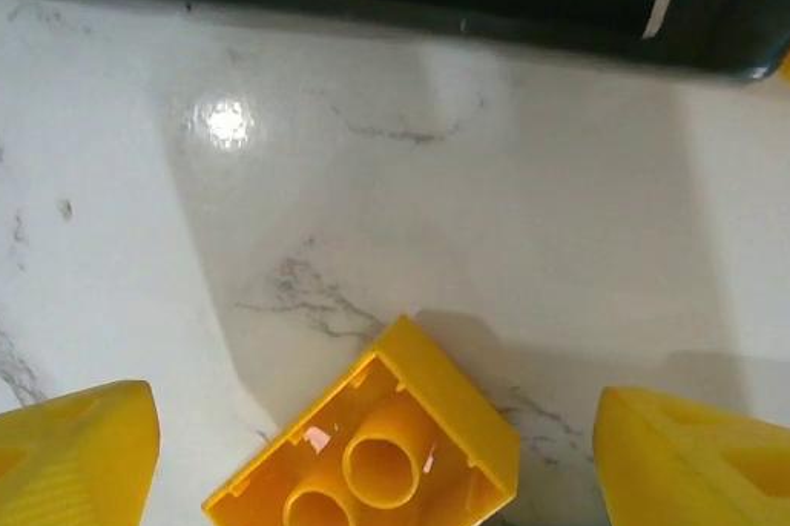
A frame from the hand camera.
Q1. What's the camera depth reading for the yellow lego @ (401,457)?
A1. 101 mm

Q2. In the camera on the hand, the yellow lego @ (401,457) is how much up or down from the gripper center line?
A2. down: 13 mm

